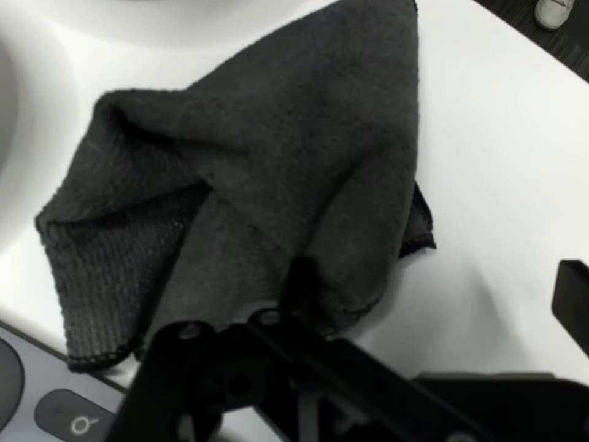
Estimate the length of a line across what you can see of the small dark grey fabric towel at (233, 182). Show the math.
Actual size ~ 13.7 cm
Opposite edges: (40, 211), (416, 155)
Size in pixels = sqrt((416 - 40)**2 + (211 - 155)**2) = 380 px
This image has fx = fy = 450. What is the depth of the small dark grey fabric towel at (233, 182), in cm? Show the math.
Distance = focal length * actual size / size in pixels = 450 * 13.7 / 380 = 16.2 cm
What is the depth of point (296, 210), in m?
0.168
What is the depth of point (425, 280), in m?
0.200
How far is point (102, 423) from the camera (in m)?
0.144
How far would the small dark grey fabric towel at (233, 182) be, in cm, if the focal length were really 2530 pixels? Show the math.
Distance = focal length * actual size / size in pixels = 2530 * 13.7 / 380 = 91.2 cm
